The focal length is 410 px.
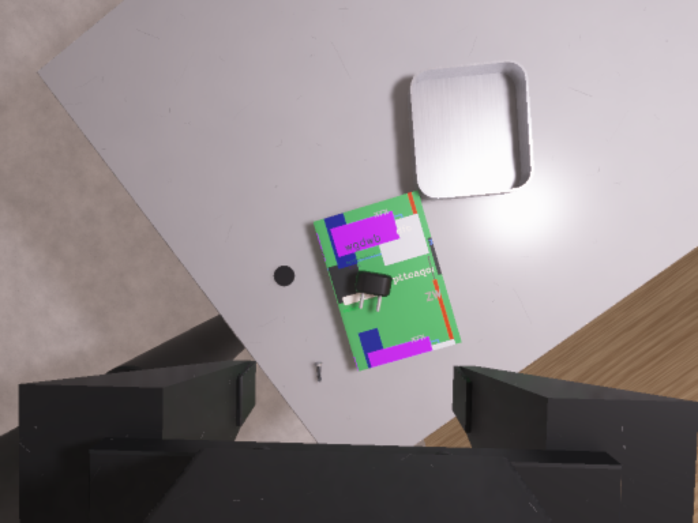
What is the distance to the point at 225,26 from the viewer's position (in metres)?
0.474

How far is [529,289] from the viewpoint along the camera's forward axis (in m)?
0.477

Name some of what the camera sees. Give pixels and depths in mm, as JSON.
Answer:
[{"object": "tray", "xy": [471, 130], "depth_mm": 467}, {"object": "coin", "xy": [284, 275], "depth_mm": 484}, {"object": "book", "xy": [412, 271], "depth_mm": 461}, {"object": "charger", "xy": [372, 286], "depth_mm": 439}]

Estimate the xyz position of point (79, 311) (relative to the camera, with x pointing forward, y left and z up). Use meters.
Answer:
(1.277, 0.840, -0.155)

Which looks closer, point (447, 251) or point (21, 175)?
point (447, 251)

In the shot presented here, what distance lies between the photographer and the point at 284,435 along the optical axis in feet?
4.183

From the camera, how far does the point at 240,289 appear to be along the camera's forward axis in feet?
1.604

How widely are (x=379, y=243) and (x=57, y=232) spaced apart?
4.057ft

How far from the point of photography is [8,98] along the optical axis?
1.250 meters

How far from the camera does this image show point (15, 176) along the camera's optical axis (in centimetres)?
126.2

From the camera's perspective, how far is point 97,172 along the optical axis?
1253 millimetres

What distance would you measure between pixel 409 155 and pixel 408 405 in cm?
29.5

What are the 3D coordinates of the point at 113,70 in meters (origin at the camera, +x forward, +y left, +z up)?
(0.481, 0.276, 0.225)

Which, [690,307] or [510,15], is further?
[690,307]

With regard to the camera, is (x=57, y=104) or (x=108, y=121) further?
(x=57, y=104)

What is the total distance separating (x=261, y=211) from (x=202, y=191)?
7.4 centimetres

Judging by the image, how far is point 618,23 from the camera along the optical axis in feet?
1.506

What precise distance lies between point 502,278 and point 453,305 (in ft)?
0.214
